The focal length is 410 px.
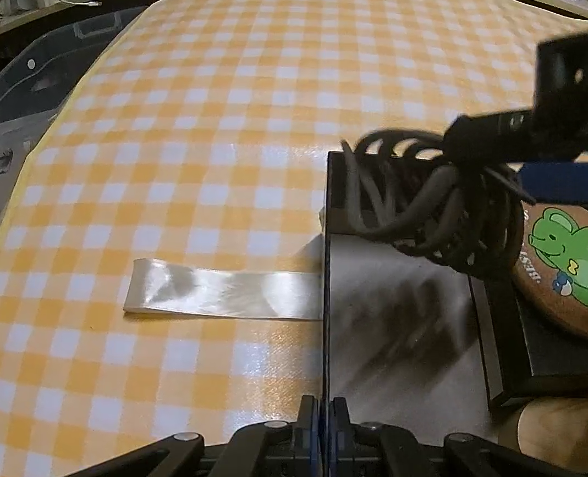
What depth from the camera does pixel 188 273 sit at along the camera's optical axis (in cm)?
24.3

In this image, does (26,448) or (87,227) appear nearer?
(26,448)

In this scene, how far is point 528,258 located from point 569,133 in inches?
4.88

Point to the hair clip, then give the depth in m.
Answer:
[435, 206], 0.146 m

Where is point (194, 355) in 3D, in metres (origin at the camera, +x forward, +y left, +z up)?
(0.217, 0.056, -0.063)

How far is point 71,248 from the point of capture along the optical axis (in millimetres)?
260

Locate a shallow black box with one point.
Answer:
(326, 261)

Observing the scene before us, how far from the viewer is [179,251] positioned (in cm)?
25.9

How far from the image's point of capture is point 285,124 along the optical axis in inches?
13.02

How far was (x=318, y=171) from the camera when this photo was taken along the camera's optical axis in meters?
0.301

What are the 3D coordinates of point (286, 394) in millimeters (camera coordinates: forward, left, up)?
(204, 5, -82)

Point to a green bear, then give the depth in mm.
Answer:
(579,270), 184 mm

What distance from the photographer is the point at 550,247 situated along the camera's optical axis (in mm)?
193

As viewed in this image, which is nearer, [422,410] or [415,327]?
[422,410]

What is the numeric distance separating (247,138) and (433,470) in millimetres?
288

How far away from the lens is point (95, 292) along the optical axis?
0.787 ft

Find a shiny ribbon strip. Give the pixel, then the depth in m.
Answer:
(220, 288), 0.241 m

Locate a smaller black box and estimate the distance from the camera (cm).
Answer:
[584, 349], 16.3 cm

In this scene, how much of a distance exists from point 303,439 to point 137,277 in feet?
0.556

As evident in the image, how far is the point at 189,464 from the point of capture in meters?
0.080

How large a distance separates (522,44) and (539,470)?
549 mm

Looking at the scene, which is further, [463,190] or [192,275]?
[192,275]
